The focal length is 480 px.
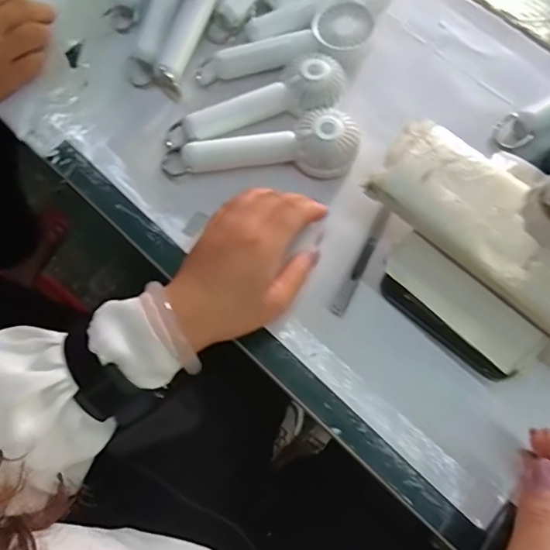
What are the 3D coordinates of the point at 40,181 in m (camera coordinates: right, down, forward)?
(-0.602, -0.240, 1.246)

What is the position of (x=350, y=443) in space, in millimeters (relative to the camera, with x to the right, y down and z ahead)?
(54, 120, 346)

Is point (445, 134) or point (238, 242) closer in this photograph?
point (238, 242)

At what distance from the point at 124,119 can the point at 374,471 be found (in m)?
0.362

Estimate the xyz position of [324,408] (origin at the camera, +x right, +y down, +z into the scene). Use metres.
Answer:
(0.037, 0.099, 0.358)

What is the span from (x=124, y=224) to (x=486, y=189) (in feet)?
0.946

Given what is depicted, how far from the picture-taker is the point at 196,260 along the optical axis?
1.133ft

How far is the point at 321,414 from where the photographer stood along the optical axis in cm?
35.7

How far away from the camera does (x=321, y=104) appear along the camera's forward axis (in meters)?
0.423

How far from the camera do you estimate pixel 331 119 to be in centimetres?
40.5

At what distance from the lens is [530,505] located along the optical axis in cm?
27.9

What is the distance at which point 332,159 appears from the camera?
0.402 m

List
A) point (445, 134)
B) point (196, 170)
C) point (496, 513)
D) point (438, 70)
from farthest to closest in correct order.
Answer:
1. point (438, 70)
2. point (196, 170)
3. point (445, 134)
4. point (496, 513)

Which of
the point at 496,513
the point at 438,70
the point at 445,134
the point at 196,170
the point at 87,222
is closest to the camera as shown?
the point at 496,513

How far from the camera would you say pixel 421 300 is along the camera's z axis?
352 millimetres

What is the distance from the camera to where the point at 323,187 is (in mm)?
417

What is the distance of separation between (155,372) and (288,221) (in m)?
0.138

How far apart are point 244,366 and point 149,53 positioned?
0.964 ft

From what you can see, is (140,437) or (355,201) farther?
(355,201)

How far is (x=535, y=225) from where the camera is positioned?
0.286 m

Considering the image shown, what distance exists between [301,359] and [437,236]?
135 millimetres

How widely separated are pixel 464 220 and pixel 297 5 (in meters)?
0.265

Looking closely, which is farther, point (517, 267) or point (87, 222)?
point (87, 222)
